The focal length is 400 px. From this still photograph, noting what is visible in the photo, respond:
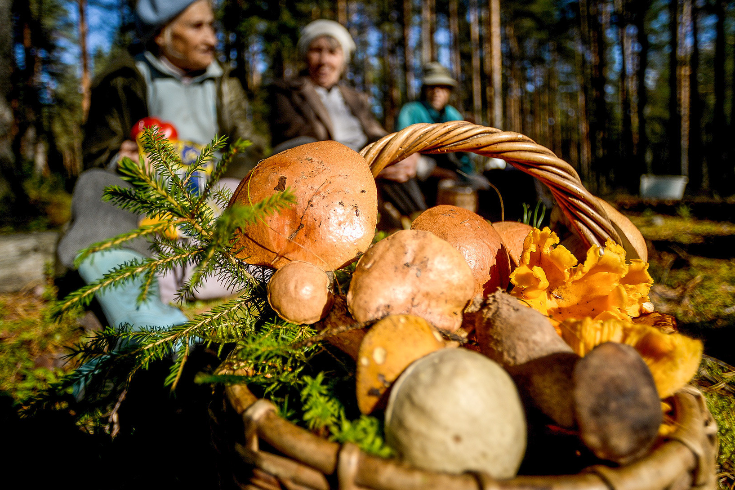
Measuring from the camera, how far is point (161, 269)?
1060 mm

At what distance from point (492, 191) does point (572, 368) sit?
1.84 meters

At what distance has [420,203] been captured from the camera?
11.6 ft

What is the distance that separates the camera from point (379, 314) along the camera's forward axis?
3.19ft

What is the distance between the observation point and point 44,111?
618 inches

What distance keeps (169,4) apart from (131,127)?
91cm

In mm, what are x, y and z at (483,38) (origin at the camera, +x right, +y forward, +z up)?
(6936, 22696, 12264)

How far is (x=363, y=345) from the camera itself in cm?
84

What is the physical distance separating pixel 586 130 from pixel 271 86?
64.1ft

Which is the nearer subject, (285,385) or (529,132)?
(285,385)

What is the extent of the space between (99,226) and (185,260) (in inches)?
82.1

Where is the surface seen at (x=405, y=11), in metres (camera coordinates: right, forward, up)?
(1.24, 12.31, 7.48)

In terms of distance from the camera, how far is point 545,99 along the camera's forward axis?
30.7m

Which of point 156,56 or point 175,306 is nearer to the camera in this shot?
point 175,306

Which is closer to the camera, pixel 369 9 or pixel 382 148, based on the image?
pixel 382 148

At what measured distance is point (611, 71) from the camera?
2722cm

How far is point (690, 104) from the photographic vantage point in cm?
1349

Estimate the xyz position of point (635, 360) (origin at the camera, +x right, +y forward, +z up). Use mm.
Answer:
(498, 718, -214)

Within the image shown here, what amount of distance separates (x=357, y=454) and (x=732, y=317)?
3007mm

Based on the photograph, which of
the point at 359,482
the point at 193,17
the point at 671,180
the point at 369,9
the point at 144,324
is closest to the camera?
the point at 359,482

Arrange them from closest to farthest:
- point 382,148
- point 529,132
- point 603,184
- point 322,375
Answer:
point 322,375
point 382,148
point 603,184
point 529,132

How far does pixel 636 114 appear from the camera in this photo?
17192mm

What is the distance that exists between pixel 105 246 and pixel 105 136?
2481 mm
